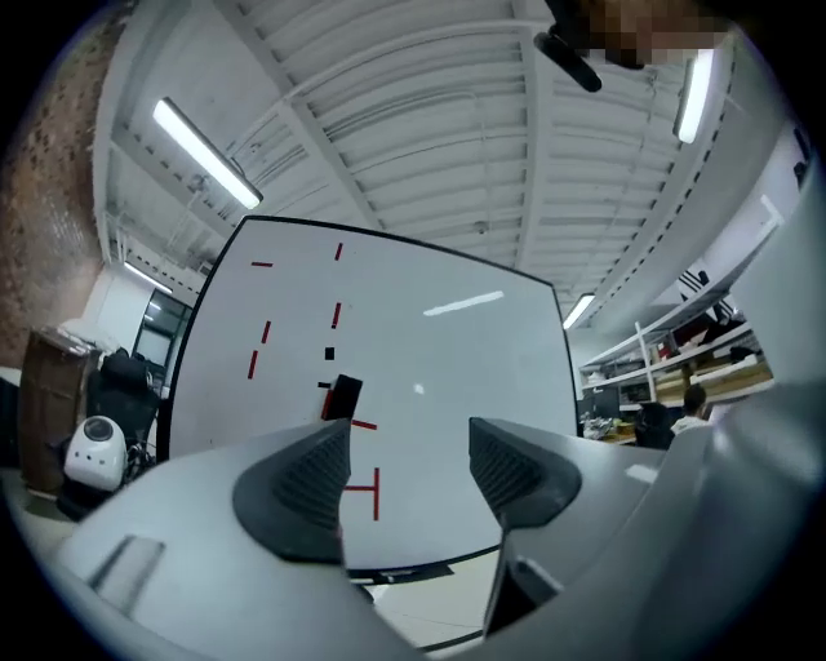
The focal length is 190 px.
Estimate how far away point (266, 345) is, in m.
0.37
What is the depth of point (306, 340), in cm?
40.3
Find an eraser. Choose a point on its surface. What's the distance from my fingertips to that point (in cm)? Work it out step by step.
Where the fingertips would meet: at (425, 417), depth ~ 11.0 cm
Eraser: at (345, 396), depth ~ 38.4 cm
Forward = object depth - fingertip depth = 38.4 - 11.0 = 27.4 cm
Right of the fingertips ~ -14.8 cm
Down from the fingertips ~ 9.1 cm
Distance = sqrt(forward**2 + right**2 + down**2) = sqrt(27.4**2 + (-14.8)**2 + 9.1**2) = 32.4 cm
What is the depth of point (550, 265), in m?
2.28
